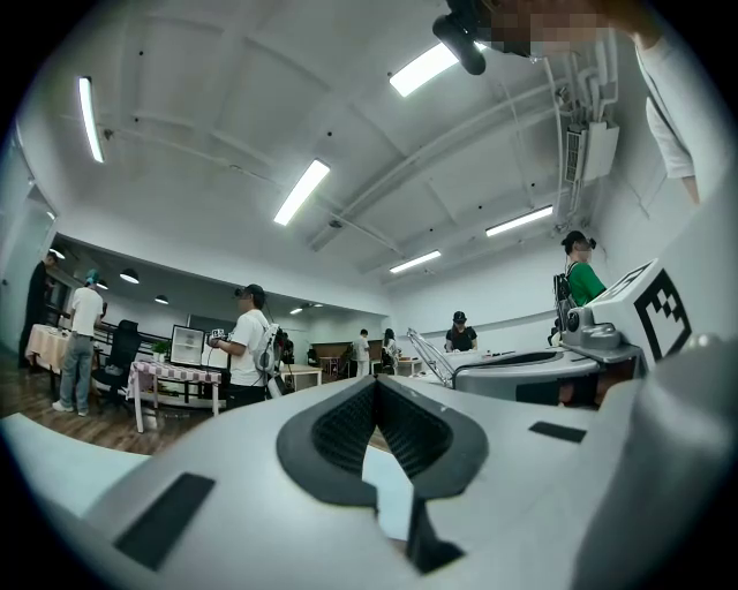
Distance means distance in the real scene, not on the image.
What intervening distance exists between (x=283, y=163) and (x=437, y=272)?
4.221m

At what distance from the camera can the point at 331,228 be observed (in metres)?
3.347

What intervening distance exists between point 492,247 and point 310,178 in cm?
378.4

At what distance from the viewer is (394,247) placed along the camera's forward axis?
12.961ft

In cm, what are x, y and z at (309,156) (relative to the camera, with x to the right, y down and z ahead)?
(-90.5, -196.4, 205.7)

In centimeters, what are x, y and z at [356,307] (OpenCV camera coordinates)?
(-40.6, 40.2, 453.2)

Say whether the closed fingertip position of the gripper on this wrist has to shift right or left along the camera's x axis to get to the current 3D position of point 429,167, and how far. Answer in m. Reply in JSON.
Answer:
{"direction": "right", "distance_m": 0.773}

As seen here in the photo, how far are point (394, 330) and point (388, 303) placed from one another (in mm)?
865

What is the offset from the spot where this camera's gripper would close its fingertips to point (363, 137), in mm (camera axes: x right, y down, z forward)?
(-121, -2096, 1744)

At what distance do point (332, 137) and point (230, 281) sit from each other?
9.192ft

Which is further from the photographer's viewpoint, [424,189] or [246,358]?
[424,189]

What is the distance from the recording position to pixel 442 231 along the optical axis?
3405 millimetres

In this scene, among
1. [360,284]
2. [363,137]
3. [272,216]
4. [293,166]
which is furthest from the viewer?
[360,284]

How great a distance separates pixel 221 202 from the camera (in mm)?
2512

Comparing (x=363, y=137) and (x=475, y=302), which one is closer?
(x=363, y=137)

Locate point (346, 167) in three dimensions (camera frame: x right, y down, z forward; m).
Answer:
(-0.390, -1.877, 2.285)

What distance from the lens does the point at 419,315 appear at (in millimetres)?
4766

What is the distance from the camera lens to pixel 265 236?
3156 millimetres

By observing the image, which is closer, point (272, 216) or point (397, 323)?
point (272, 216)

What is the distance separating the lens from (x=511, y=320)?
324.2cm

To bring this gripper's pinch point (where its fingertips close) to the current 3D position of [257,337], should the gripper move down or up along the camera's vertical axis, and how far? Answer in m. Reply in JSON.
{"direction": "down", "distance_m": 0.308}

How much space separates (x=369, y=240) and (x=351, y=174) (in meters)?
1.612

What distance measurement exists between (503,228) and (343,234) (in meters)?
3.075

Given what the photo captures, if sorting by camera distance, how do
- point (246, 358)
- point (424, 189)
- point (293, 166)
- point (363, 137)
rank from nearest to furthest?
1. point (246, 358)
2. point (363, 137)
3. point (293, 166)
4. point (424, 189)

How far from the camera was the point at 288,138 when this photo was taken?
176.8 cm

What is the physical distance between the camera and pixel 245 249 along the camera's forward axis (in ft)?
9.258

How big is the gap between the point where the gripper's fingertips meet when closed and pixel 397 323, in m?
5.229
